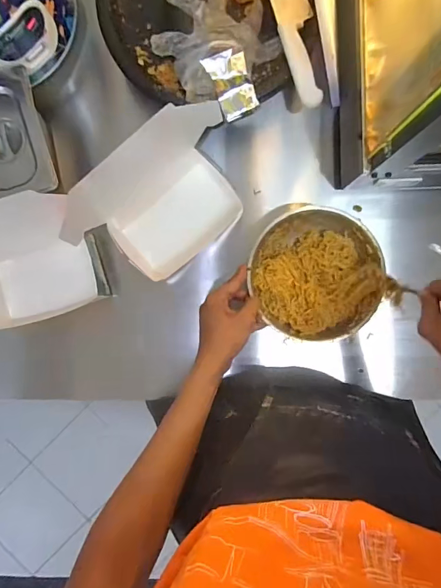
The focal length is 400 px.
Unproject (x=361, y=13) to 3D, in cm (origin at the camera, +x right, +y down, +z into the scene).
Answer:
(18.2, -36.1, 51.4)

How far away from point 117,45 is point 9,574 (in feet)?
6.461

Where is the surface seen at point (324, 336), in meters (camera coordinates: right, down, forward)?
(0.156, 0.064, 0.596)

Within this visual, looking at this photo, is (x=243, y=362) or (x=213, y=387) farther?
(x=243, y=362)

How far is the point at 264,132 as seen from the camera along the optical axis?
2.712 feet

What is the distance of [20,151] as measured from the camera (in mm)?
564

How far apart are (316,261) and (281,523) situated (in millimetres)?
376

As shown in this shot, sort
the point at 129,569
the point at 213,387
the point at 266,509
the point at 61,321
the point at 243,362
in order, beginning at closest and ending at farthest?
the point at 266,509
the point at 129,569
the point at 213,387
the point at 243,362
the point at 61,321

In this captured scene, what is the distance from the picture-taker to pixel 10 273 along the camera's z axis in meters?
0.669

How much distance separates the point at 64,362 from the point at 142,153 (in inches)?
76.02

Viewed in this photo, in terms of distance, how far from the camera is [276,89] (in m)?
0.608

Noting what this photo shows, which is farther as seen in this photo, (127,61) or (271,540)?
(127,61)

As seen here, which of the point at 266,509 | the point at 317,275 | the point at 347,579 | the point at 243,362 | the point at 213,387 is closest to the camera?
the point at 347,579

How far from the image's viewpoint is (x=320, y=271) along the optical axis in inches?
23.21

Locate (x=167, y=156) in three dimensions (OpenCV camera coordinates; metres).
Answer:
(-0.075, -0.195, 0.565)

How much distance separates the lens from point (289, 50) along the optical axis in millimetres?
564

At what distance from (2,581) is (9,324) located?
5.355 ft

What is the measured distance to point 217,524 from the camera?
312 millimetres

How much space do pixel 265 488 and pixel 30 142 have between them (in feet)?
1.743

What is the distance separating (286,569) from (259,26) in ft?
2.219

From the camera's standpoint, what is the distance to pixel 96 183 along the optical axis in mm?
524

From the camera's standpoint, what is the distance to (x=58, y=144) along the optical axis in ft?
2.275
